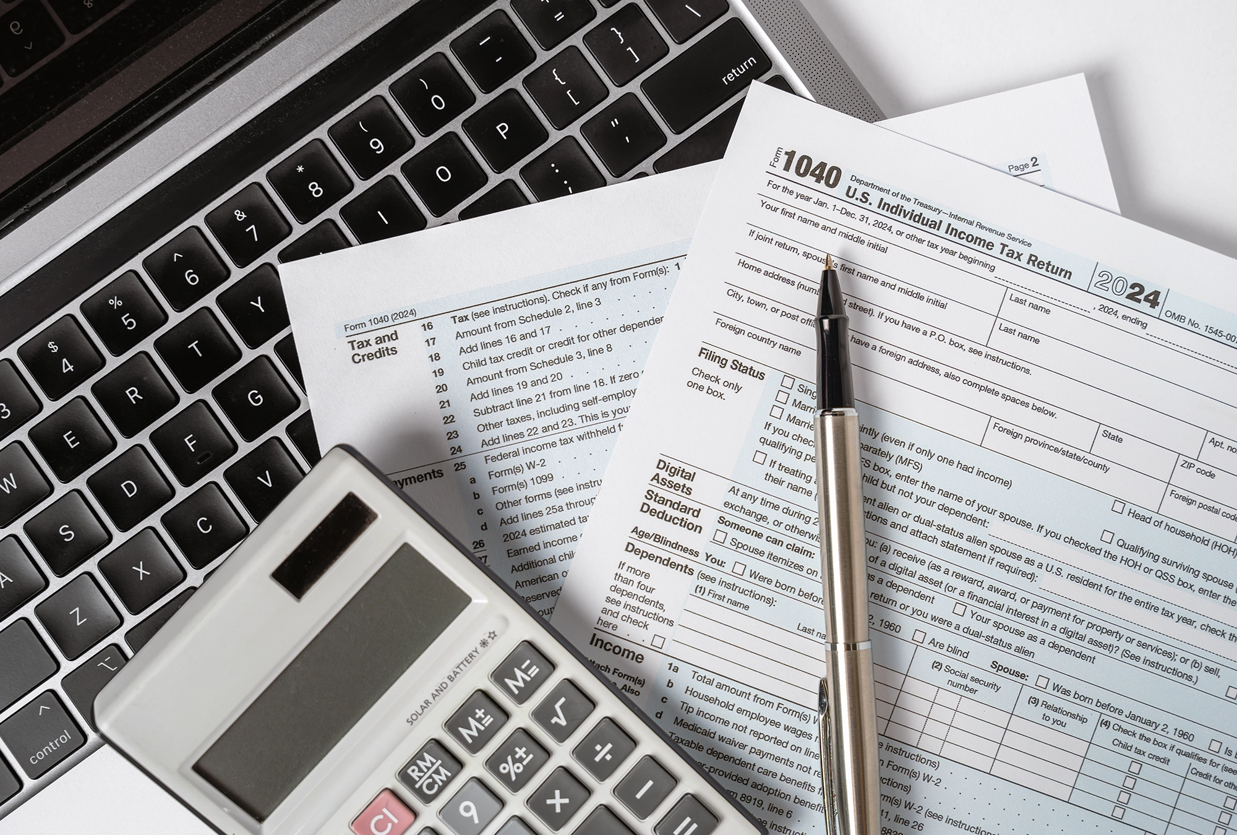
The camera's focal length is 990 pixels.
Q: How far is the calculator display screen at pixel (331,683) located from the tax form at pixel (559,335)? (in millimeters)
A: around 101 mm
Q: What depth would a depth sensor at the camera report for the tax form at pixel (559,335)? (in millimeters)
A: around 256 mm
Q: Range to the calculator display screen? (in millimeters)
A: around 231 mm
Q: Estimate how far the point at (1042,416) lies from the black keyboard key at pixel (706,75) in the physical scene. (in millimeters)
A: around 123 mm
